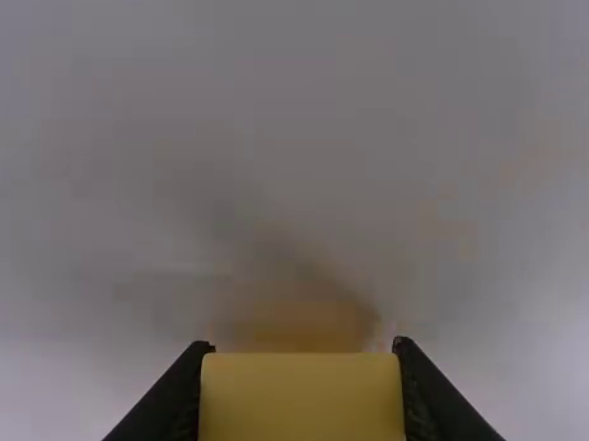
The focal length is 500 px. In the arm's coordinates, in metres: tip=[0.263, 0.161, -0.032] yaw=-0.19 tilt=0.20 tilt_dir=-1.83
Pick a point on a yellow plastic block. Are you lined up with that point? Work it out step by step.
Yellow plastic block: at (300, 422)
Going straight down, the gripper lands at: (300, 367)
Offset right in the image ≈ 0.000 m
Offset up in the image ≈ 0.007 m, ignoring height (the point only appears below the landing spot because of the viewpoint)
Image right, in the arm's axes = (cos(yaw), sin(yaw)) = (cos(-0.19), sin(-0.19)) = (0.982, -0.189)
Image up, in the arm's axes = (-sin(yaw), cos(yaw)) = (0.189, 0.982)
Move = offset right * image right + offset up * image up = 0.000 * (0.982, -0.189) + 0.007 * (0.189, 0.982) = (0.001, 0.007) m
Target = tip + move = (0.263, 0.161) + (0.001, 0.007) = (0.264, 0.168) m
Distance to move = sqrt(0.001^2 + 0.007^2) = 0.007 m
Lined up (within 0.02 m)? 0.007 < 0.02, so yes
